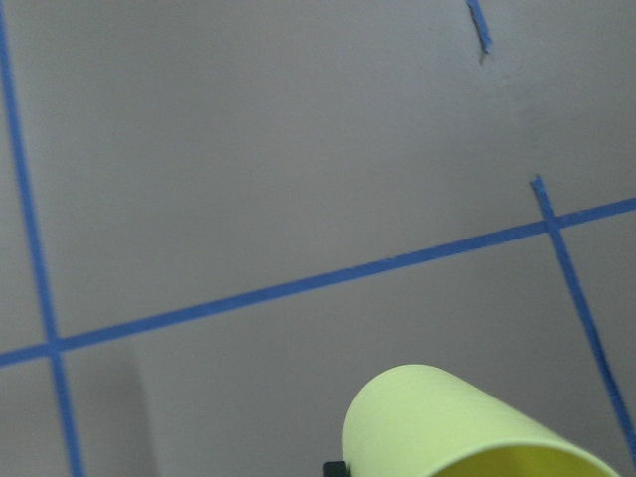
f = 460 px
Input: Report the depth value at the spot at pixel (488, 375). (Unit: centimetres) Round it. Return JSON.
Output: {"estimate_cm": 35}
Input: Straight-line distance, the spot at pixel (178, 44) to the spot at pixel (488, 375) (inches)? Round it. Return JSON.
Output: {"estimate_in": 14}
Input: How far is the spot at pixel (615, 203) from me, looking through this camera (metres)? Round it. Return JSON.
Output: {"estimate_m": 0.37}
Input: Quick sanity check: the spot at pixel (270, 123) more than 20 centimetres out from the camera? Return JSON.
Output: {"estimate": true}
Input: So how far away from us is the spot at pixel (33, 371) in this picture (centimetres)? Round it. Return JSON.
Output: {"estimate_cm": 34}
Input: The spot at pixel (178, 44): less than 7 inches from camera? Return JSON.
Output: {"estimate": false}
